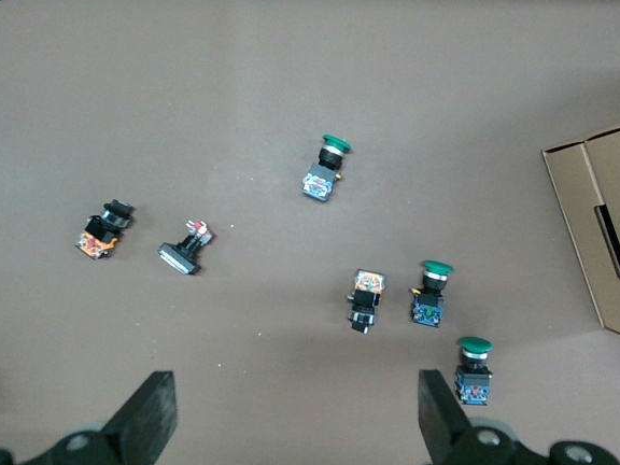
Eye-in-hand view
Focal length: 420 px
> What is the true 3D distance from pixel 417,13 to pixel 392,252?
Close to 307 millimeters.
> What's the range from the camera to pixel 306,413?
541 millimeters.
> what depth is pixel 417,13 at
Around 525 millimeters.
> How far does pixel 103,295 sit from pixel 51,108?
Roughly 256 millimeters.
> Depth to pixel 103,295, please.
Roughly 555 millimeters from the viewpoint.
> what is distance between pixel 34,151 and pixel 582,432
About 803 millimeters, straight-line.
